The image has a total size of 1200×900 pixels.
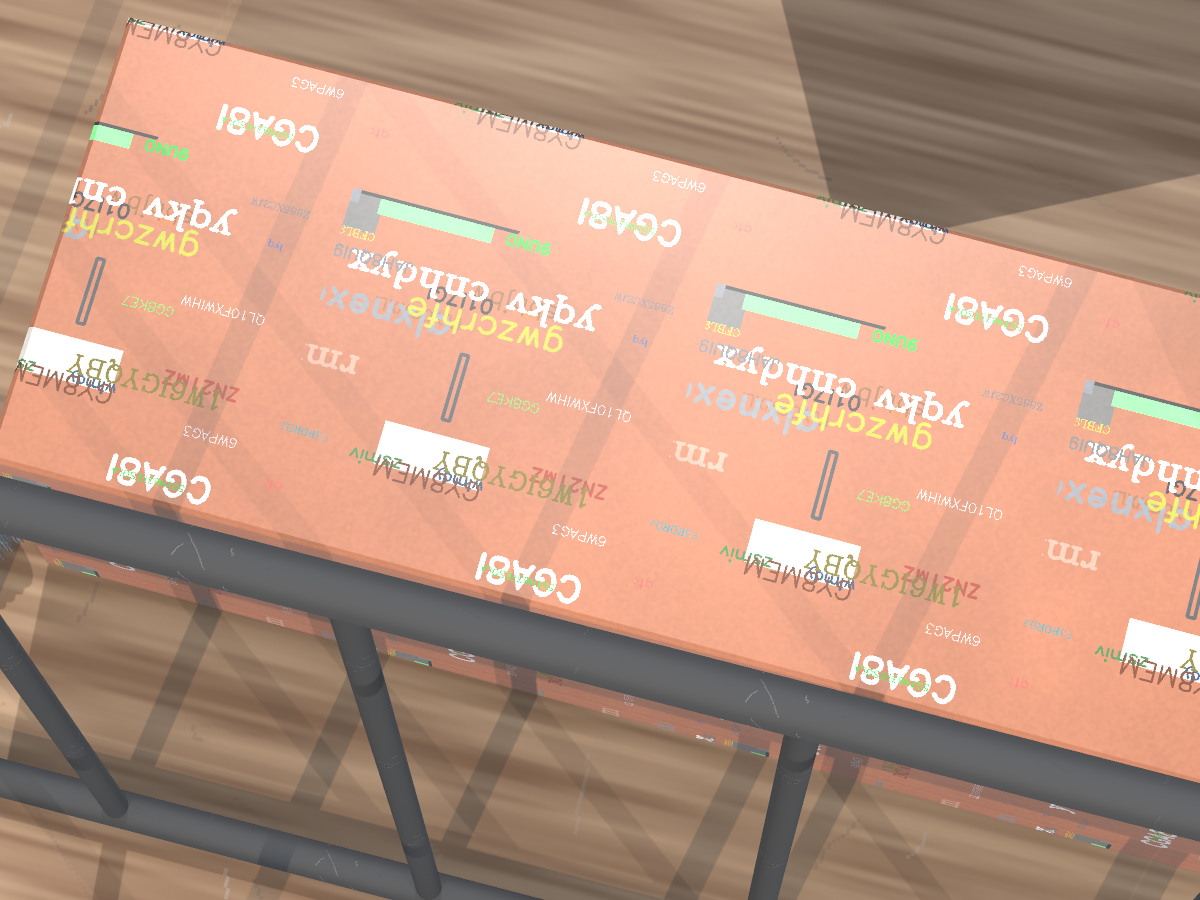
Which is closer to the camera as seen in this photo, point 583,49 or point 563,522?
point 563,522

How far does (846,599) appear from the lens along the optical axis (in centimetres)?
57.9

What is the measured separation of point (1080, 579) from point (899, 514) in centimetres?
2.7

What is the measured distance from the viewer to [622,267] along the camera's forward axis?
0.592 metres

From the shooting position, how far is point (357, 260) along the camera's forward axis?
1.943 ft

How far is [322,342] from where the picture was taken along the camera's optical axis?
0.589 m

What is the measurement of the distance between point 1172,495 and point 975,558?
0.098ft

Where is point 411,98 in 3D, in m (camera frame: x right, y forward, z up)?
(-0.028, 0.598, 0.052)

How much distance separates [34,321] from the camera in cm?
59.0

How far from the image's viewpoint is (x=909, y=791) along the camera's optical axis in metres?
0.636

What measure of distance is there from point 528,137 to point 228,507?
0.070 meters

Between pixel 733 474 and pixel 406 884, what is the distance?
0.093 metres

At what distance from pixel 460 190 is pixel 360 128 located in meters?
0.018

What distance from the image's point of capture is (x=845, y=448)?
58.5cm

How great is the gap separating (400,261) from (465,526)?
0.134ft

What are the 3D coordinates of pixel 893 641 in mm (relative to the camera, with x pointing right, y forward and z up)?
(42, 578, -27)

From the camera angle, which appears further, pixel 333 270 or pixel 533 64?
pixel 533 64

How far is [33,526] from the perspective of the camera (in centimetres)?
42.6

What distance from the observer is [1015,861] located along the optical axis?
63.7cm

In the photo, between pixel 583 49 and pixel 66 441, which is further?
pixel 583 49

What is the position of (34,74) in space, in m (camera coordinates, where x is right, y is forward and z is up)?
(-0.093, 0.671, 0.062)
